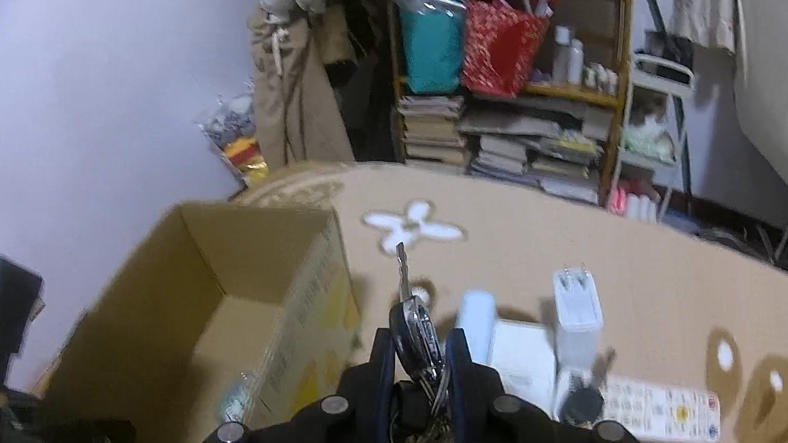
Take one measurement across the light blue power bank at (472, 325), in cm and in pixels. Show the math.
Real size ≈ 2.9 cm
Endpoints: (456, 323), (495, 329)
Apparent size = √((495 − 456)² + (329 − 323)²) = 39 px
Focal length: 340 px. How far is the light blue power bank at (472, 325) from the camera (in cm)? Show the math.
Depth = focal length × real size / apparent size = 340 × 2.9 / 39 = 25.3 cm
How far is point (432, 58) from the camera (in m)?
0.848
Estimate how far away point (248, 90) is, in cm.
104.7
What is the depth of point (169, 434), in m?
0.185
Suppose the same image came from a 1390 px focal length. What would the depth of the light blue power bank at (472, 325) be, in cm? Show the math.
Depth = focal length × real size / apparent size = 1390 × 2.9 / 39 = 103.4 cm
